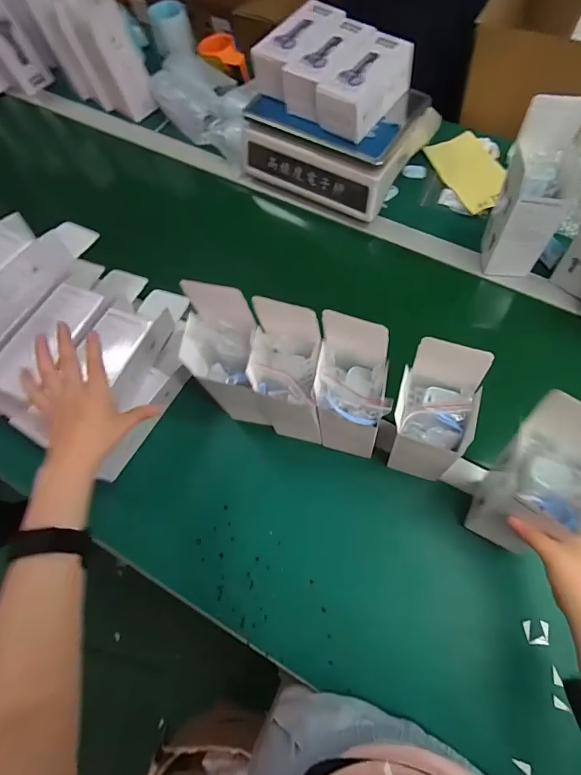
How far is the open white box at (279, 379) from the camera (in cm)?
52.2
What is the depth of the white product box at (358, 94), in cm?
68.0
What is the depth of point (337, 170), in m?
0.716
